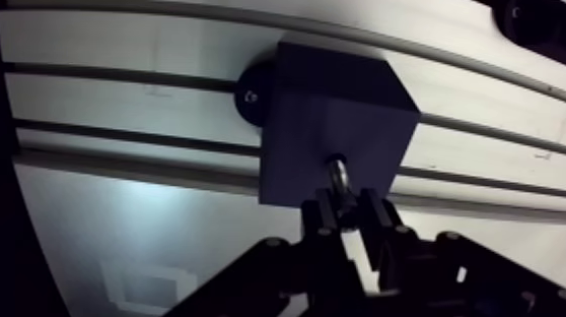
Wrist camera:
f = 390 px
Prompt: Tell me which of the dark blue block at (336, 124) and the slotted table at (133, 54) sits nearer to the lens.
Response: The dark blue block.

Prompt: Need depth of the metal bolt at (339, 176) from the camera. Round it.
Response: Around 19 cm.

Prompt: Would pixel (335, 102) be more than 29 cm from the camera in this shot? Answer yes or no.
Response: No.

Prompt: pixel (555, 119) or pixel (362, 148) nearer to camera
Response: Pixel (362, 148).

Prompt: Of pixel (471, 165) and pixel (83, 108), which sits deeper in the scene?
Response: Pixel (471, 165).

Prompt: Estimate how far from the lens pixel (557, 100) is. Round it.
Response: Around 27 cm.

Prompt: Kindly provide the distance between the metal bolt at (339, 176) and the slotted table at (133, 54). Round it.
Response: Around 16 cm.

